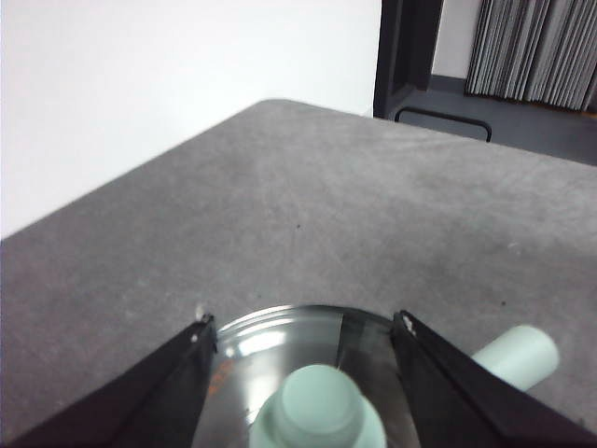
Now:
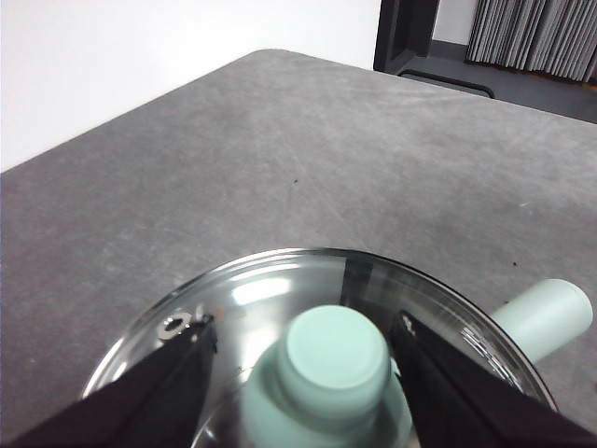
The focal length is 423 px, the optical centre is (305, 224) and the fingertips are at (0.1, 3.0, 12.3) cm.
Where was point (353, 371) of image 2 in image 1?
[333, 421]
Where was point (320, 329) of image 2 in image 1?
[308, 387]
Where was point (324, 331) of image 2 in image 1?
[313, 388]
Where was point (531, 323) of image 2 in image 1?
[502, 366]
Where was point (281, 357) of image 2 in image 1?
[278, 407]
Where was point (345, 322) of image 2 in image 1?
[328, 381]
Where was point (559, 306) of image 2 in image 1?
[527, 351]
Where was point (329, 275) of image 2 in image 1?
[327, 328]
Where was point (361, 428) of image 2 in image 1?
out of view
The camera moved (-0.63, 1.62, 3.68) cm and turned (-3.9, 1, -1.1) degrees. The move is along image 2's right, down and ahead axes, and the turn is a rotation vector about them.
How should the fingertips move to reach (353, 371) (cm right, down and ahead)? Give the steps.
Same point in image 1: (333, 421)
Lens distortion: small
Without the rotation = (333, 421) rotated by (3.9, -1, 1.1) degrees = (321, 387)
Parallax in x = 321 - 353 = -32 px
Pixels from centre = 321 - 305 = 16 px
Depth = (focal length * move right - pixels from centre * move ahead) / parallax = (423 * (-0.63) - 16 * 3.68) / (-32) = (-266.49 - 58.88) / (-32) = -325.37 / (-32) = 10.2 cm
Right of the camera = (x - centre x) * depth / focal length = (353 - 305) * 10.2 / 423 = 1.2 cm
Down from the camera = (y - centre y) * depth / focal length = (371 - 224) * 10.2 / 423 = 3.5 cm
From the fingertips = (right, down, depth) - fingertips = (1.2, 3.5, 10.2) - (0.1, 3.0, 12.3) = (1.1, 0.5, -2.1) cm
Is that point where the fingertips would close? yes
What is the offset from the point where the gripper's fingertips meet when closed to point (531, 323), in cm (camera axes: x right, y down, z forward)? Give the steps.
Same point in image 1: (502, 366)
Lens distortion: small
Without the rotation = (502, 366) rotated by (3.9, -1, 1.1) degrees = (487, 337)
Parallax in x = 487 - 531 = -44 px
Pixels from centre = 487 - 305 = 182 px
Depth = (focal length * move right - pixels from centre * move ahead) / parallax = (423 * (-0.63) - 182 * 3.68) / (-44) = (-266.49 - 669.76) / (-44) = -936.25 / (-44) = 21.3 cm
Right of the camera = (x - centre x) * depth / focal length = (531 - 305) * 21.3 / 423 = 11.4 cm
Down from the camera = (y - centre y) * depth / focal length = (323 - 224) * 21.3 / 423 = 5.0 cm
From the fingertips = (right, down, depth) - fingertips = (11.4, 5.0, 21.3) - (0.1, 3.0, 12.3) = (11.3, 2.0, 9.0) cm
Is that point where the fingertips would close? no
